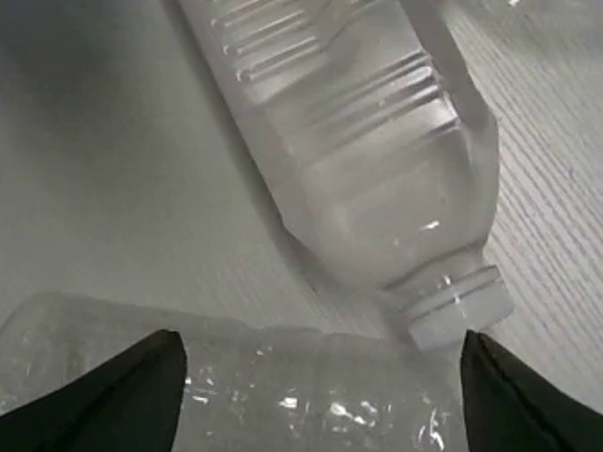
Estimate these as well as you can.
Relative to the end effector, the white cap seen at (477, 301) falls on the right.
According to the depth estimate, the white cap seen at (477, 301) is twenty-six centimetres from the camera.
